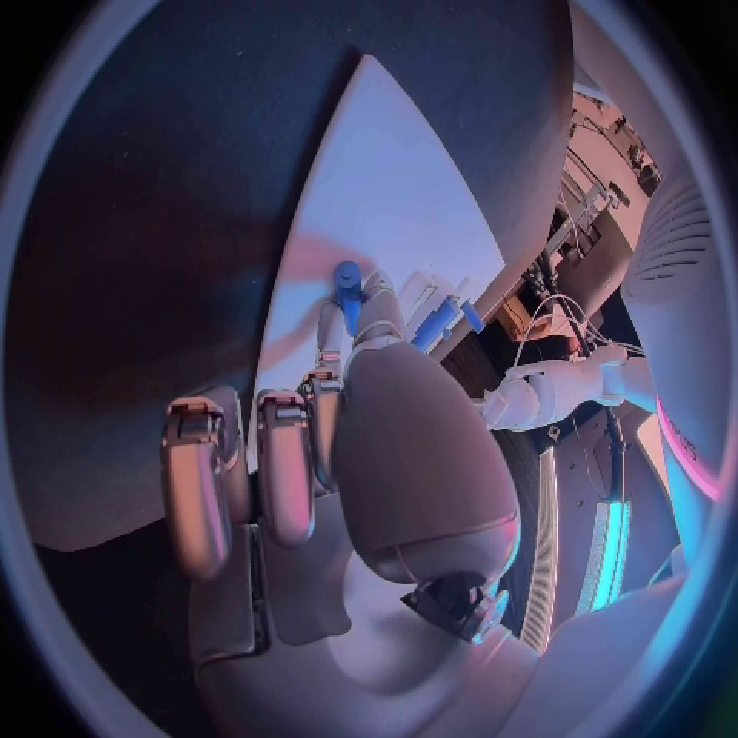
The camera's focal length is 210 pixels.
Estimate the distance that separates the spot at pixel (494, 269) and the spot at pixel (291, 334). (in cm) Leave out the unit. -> 32.6
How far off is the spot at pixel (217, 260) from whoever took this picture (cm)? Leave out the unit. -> 6.7
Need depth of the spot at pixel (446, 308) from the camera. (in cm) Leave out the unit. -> 18.4
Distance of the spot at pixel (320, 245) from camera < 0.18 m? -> yep
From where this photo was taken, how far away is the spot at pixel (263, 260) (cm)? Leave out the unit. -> 8.2
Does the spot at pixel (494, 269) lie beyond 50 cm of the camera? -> nope
